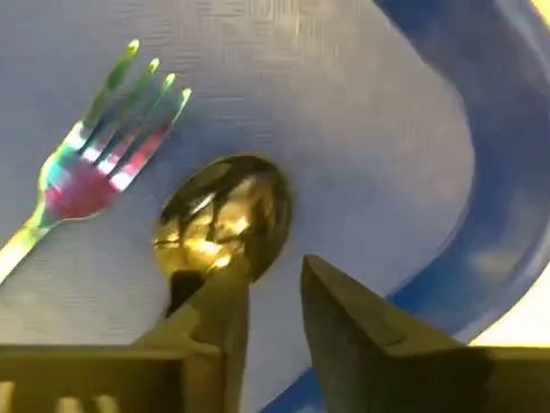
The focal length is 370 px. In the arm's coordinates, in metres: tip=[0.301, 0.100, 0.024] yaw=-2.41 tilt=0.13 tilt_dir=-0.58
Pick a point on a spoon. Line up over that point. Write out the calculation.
Spoon: pixel (219, 218)
Where the gripper would land: (270, 246)
Gap right in the image: about -0.018 m
Gap up in the image: about 0.011 m
Image right, in the arm's axes = (cos(yaw), sin(yaw)) = (cos(-2.41), sin(-2.41)) = (-0.744, -0.668)
Image up, in the arm's axes = (-sin(yaw), cos(yaw)) = (0.668, -0.744)
Move = gap right * image right + gap up * image up = -0.018 * (-0.744, -0.668) + 0.011 * (0.668, -0.744) = (0.021, 0.004) m
Target = tip + move = (0.301, 0.100) + (0.021, 0.004) = (0.322, 0.104) m
Distance to move = sqrt(0.021^2 + 0.004^2) = 0.021 m
Already lined up (within 0.02 m)? 0.021 >= 0.02, so no
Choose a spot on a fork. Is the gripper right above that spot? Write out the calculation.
Fork: pixel (99, 149)
Where the gripper would land: (270, 246)
Gap right in the image: about -0.062 m
Gap up in the image: about 0.033 m
Image right, in the arm's axes = (cos(yaw), sin(yaw)) = (cos(-2.41), sin(-2.41)) = (-0.744, -0.668)
Image up, in the arm's axes = (-sin(yaw), cos(yaw)) = (0.668, -0.744)
Move = gap right * image right + gap up * image up = -0.062 * (-0.744, -0.668) + 0.033 * (0.668, -0.744) = (0.068, 0.017) m
Target = tip + move = (0.301, 0.100) + (0.068, 0.017) = (0.369, 0.117) m
Distance to move = sqrt(0.068^2 + 0.017^2) = 0.070 m
Lined up (within 0.02 m)? 0.070 >= 0.02, so no
